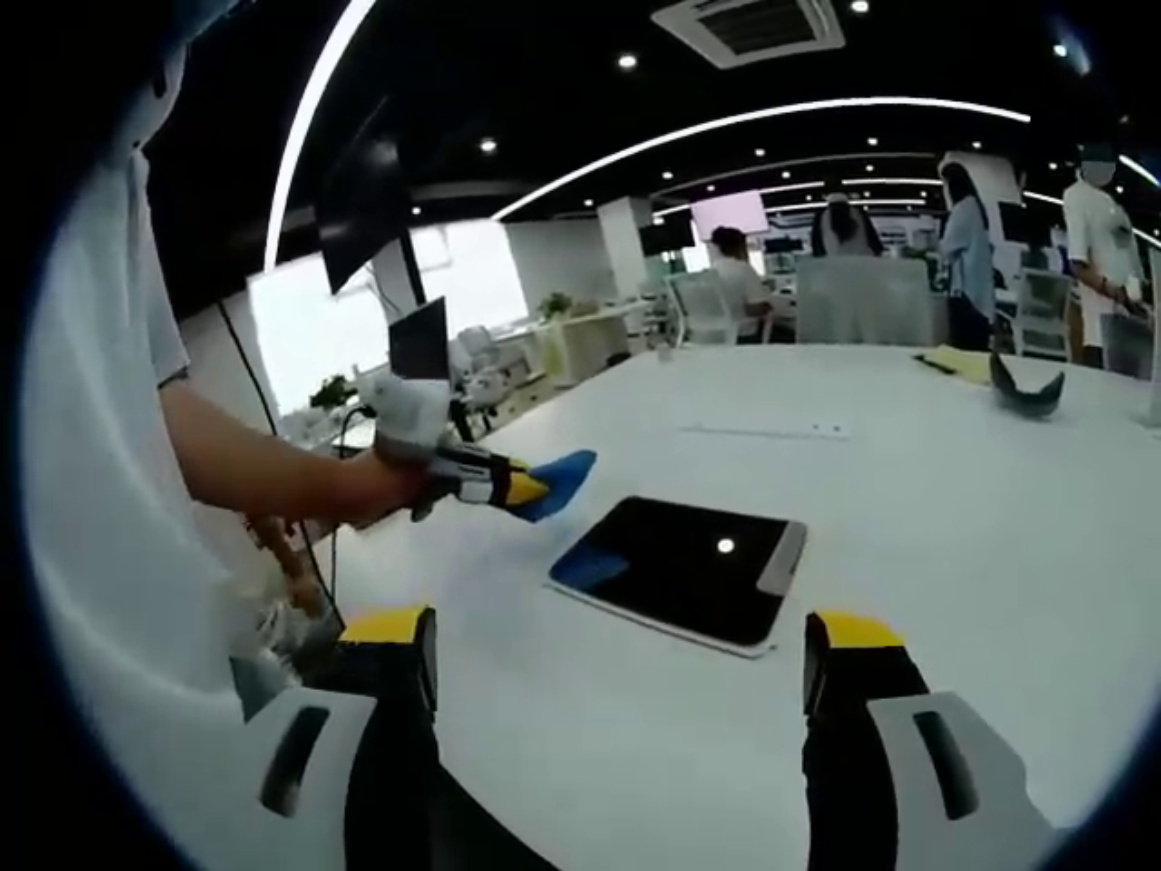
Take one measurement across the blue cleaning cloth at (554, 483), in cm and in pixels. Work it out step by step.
Real size: about 5.2 cm
Opposite edges: (532, 469), (572, 496)
Size in pixels = sqrt((572 - 532)^2 + (496 - 469)^2) = 48 px
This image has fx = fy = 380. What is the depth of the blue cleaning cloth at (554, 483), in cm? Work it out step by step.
Depth = focal length * real size / size in pixels = 380 * 5.2 / 48 = 41.2 cm
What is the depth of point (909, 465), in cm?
37.1
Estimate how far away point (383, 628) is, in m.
0.084
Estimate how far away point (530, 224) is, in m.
5.203
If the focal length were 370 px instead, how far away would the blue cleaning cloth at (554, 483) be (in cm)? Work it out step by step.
Depth = focal length * real size / size in pixels = 370 * 5.2 / 48 = 40.1 cm
